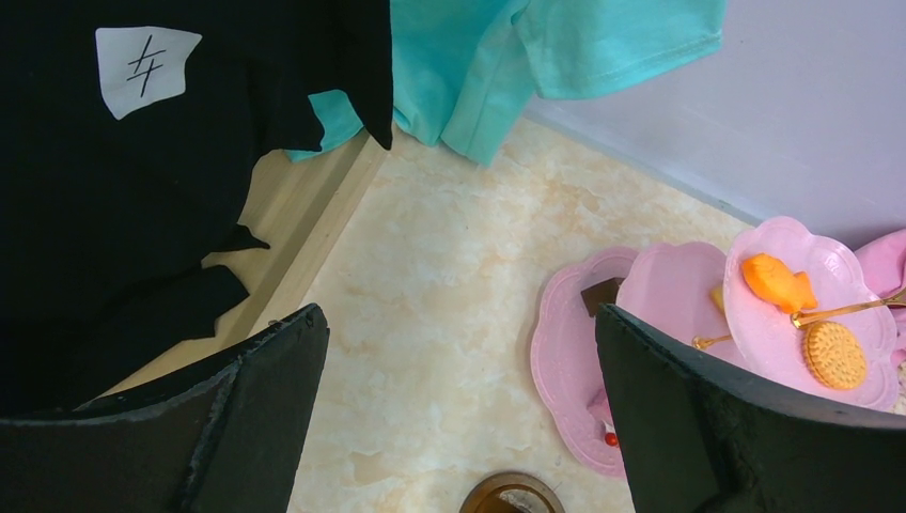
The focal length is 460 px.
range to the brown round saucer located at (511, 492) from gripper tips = 35.3 cm.
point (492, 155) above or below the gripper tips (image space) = Above.
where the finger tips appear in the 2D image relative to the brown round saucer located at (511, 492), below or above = Above.
